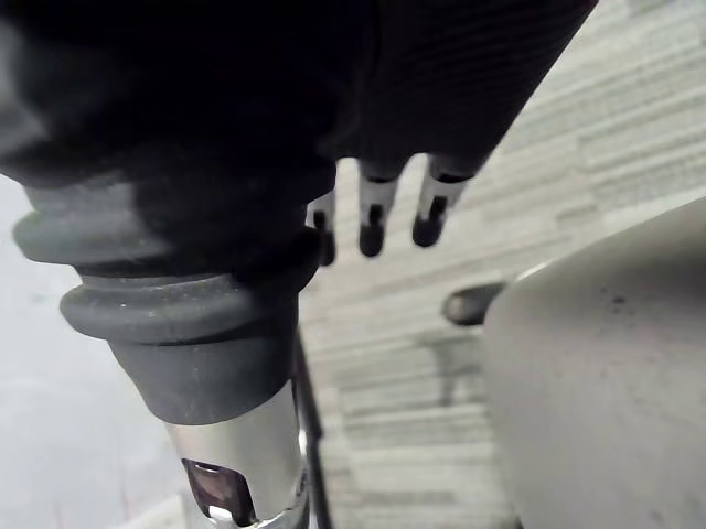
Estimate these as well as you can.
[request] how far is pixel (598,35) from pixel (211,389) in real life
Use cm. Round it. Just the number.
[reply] 74
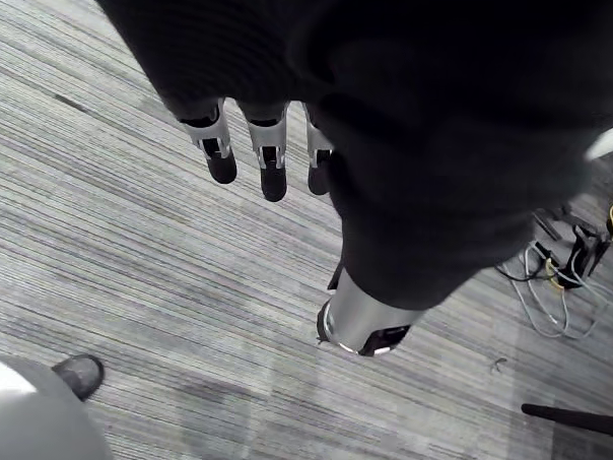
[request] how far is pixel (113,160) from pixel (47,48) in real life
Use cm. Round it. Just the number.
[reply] 26
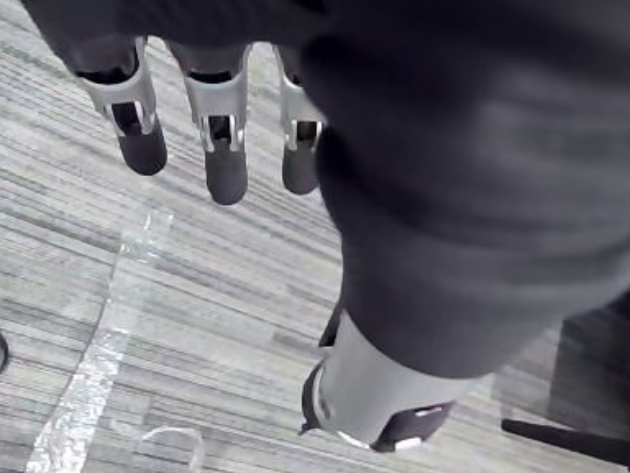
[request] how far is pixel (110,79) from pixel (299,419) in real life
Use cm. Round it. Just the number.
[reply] 63
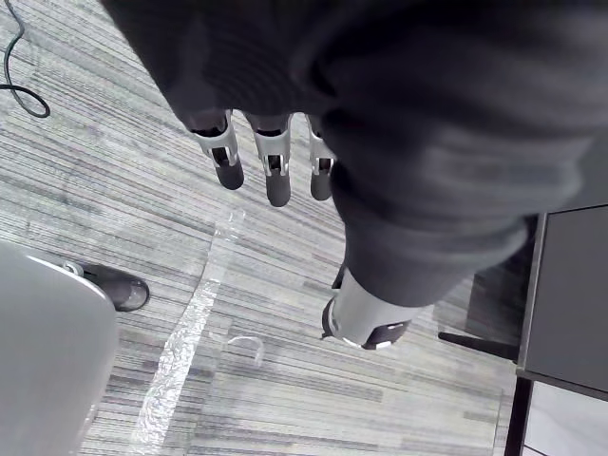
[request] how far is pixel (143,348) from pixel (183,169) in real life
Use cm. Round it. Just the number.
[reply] 35
